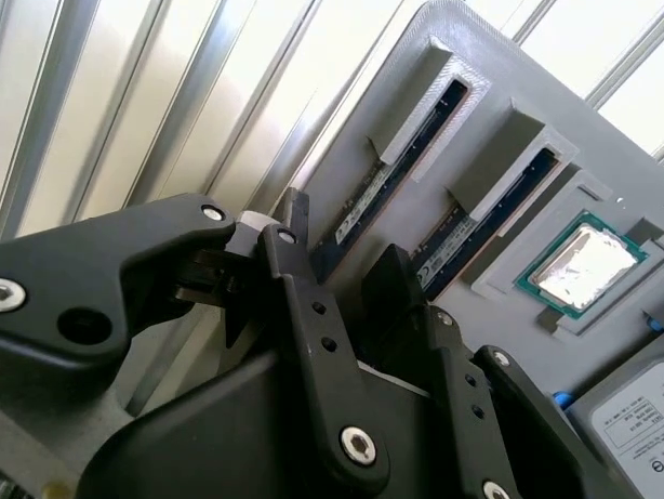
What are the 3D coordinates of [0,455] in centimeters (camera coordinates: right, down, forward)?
(-4.2, 2.6, 5.3)

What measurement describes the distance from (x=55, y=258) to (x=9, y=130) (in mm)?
114

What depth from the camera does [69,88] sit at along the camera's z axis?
0.142 metres

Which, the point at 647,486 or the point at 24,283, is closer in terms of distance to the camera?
the point at 24,283

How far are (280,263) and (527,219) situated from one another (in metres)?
0.100

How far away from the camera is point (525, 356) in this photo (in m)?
0.202

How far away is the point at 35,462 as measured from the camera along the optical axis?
52mm

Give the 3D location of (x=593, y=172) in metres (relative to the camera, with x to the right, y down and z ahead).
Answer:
(0.095, -0.028, 0.156)

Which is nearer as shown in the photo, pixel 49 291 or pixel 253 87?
pixel 49 291

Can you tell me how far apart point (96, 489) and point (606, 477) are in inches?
3.68

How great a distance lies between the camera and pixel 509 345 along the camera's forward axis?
0.198 metres

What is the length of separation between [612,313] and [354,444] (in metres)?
0.162

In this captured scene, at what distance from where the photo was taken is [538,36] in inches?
5.51

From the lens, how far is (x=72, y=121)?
0.147m

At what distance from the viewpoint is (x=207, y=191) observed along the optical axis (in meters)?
0.161

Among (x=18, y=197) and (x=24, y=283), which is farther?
(x=18, y=197)

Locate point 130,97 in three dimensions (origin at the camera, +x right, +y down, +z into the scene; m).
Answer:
(-0.069, -0.052, 0.144)

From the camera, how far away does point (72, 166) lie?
0.154 m

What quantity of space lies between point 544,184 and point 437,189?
1.49 inches

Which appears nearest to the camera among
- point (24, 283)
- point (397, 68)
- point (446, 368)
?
point (24, 283)

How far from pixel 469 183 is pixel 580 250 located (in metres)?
0.051

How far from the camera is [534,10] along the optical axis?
136 mm

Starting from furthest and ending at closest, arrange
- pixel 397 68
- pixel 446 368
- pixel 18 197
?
pixel 18 197 > pixel 397 68 > pixel 446 368
